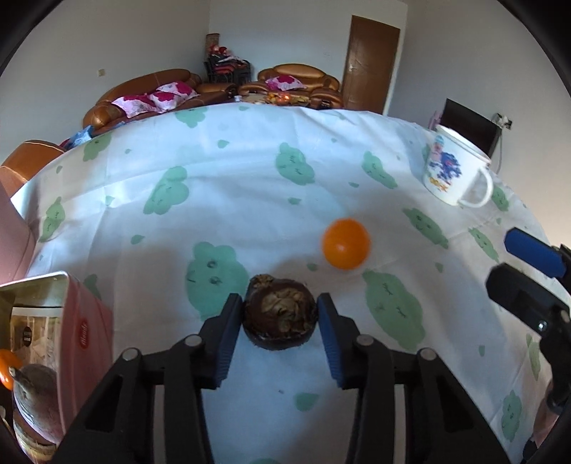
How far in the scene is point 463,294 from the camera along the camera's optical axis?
0.145m

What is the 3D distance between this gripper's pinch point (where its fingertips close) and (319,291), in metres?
0.031

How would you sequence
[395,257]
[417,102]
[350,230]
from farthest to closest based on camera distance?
[417,102], [395,257], [350,230]

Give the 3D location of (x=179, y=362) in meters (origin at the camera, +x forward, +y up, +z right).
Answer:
(0.063, -0.042, -0.035)

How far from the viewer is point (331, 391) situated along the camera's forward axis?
0.329 feet

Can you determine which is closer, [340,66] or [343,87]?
[340,66]

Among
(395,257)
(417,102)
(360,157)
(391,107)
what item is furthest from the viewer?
(391,107)

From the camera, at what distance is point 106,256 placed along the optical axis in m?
0.145

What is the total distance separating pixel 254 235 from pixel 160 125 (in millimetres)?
187

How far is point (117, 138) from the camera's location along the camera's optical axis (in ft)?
0.630

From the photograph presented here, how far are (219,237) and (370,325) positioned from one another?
13.0 cm

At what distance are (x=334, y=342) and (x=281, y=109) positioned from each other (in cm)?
27.4

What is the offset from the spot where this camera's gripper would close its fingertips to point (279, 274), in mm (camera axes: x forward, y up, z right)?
(21, 14, 1)

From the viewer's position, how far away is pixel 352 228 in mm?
146

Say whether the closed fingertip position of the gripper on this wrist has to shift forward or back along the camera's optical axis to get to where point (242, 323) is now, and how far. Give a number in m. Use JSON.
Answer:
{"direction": "back", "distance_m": 0.020}

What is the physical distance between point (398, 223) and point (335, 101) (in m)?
3.154

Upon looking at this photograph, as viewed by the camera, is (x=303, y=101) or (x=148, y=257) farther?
(x=303, y=101)

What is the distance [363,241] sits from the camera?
14.6 cm

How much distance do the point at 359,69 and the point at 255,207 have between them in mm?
4236

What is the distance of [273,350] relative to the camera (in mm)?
107

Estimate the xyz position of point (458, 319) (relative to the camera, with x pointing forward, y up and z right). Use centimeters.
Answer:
(12.8, -6.3, 15.0)

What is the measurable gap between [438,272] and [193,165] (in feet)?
0.899

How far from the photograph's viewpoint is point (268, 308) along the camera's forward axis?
106 millimetres

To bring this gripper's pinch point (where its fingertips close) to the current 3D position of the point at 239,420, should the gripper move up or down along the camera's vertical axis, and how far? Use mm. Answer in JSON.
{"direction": "down", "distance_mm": 58}

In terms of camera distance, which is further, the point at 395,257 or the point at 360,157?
the point at 360,157

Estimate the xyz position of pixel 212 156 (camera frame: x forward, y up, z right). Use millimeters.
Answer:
(227, 101, -77)

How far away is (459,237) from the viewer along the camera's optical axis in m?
0.198
